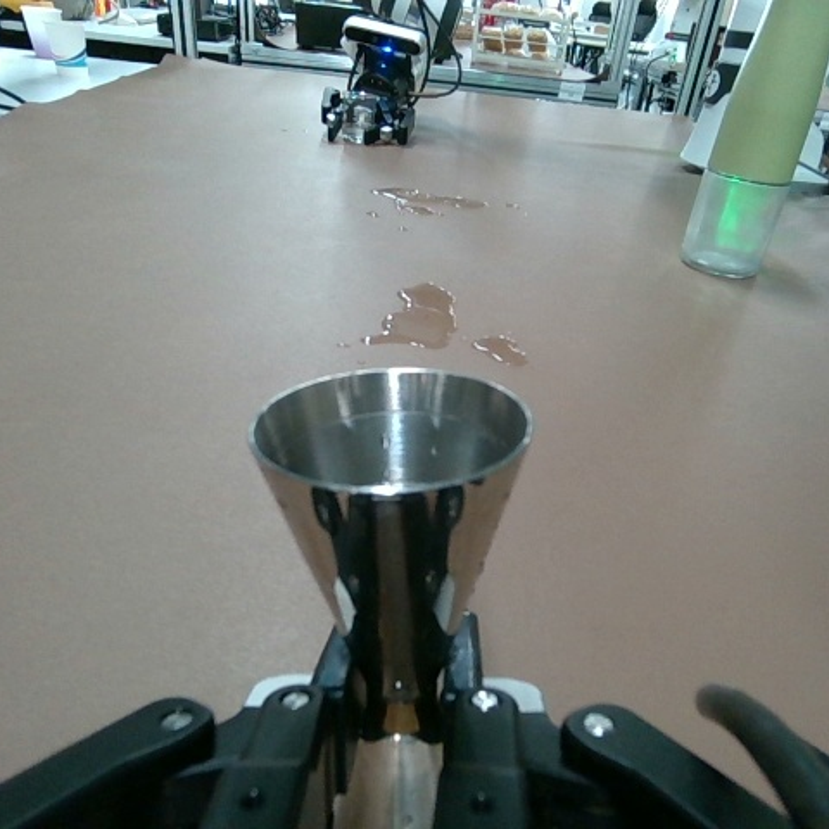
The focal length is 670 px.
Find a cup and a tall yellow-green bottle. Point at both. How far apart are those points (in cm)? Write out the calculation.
Cup: at (64, 33), depth ≈ 119.9 cm
Tall yellow-green bottle: at (778, 87), depth ≈ 51.9 cm
Difference across the image ≈ 104.7 cm
Depth difference = 119.9 - 51.9 = 68.0 cm
Distance = sqrt(difference across the image^2 + depth difference^2) = sqrt(104.7^2 + 68.0^2) = 124.8 cm
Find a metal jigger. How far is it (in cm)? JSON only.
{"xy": [391, 465], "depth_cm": 13.7}
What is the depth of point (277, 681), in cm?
15.6
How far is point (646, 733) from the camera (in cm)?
10.8
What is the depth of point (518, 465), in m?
0.113
